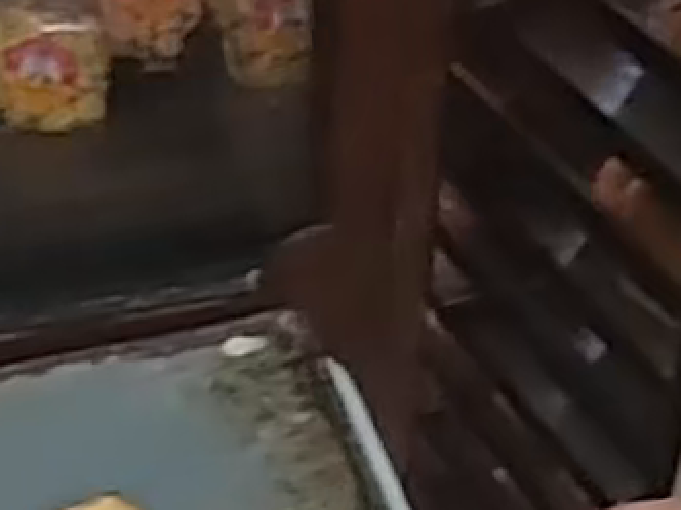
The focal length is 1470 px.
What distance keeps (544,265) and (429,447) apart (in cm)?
27.8

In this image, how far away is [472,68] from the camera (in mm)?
1092

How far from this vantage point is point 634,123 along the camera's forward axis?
3.139ft

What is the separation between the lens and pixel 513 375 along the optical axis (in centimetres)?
117.4

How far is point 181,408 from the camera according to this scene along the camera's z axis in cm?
86.4

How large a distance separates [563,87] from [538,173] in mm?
81

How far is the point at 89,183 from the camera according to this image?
1.083 meters

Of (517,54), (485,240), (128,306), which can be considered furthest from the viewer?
(485,240)

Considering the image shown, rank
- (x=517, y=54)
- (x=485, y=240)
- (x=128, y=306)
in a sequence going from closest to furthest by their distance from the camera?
(x=128, y=306) < (x=517, y=54) < (x=485, y=240)

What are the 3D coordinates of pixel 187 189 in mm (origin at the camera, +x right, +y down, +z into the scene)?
(-113, -49, 1085)

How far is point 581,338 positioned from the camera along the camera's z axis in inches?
42.39

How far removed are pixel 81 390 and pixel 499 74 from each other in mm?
393

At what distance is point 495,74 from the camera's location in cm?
107.5

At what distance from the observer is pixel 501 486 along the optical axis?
4.120ft

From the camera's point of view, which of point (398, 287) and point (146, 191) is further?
point (146, 191)

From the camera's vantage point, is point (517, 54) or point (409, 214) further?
point (517, 54)

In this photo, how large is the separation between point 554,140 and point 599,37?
0.318 feet

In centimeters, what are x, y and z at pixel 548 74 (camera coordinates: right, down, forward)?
(14.0, -12.2, 102.3)

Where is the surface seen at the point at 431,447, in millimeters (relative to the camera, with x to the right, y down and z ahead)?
(81, 171, 1308)

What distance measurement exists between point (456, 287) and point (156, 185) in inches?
11.08

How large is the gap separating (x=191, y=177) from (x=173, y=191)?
0.018 m

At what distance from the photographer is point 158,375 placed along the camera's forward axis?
880 mm

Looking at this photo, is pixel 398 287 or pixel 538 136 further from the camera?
pixel 538 136
